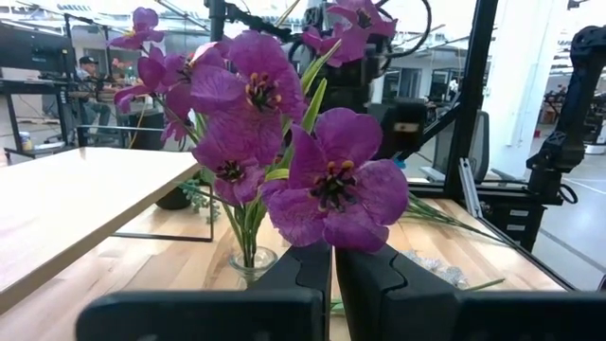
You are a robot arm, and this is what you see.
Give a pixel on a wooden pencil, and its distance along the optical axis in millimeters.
not in the image
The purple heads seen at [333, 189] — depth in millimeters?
90
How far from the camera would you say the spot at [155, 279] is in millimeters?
384
